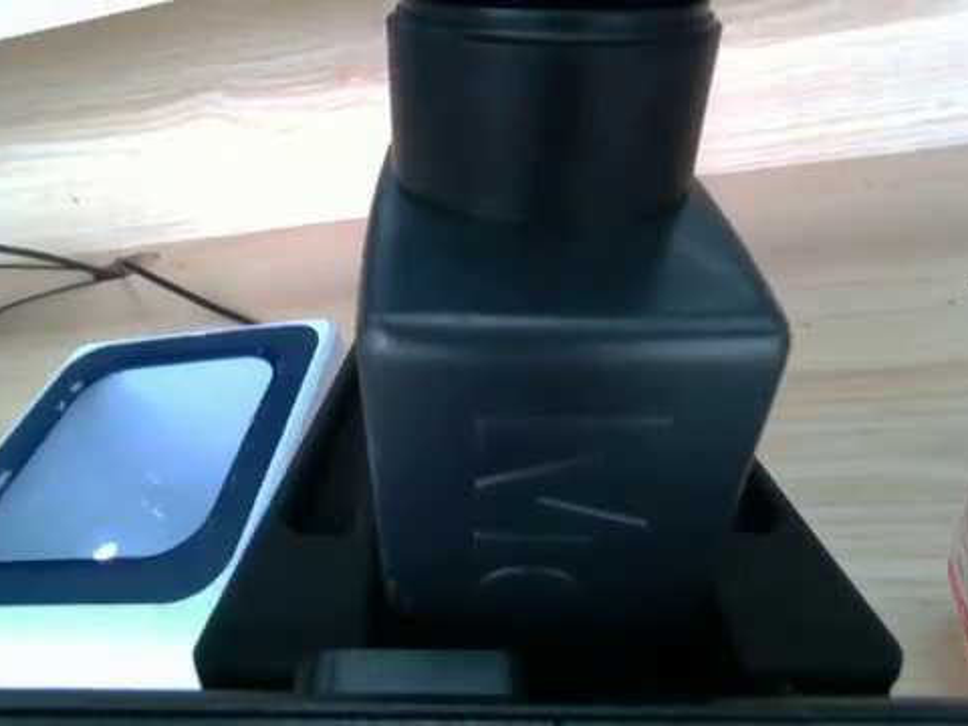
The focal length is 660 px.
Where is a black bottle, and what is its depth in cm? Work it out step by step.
Location: (573, 335)
Edges: (359, 319), (783, 319)
Size in pixels = 783 - 359 = 424 px
Actual size ~ 3.6 cm
Depth = focal length * actual size / size in pixels = 660 * 3.6 / 424 = 5.6 cm
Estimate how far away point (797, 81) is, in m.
0.378
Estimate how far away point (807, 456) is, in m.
0.213
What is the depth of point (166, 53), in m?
0.441
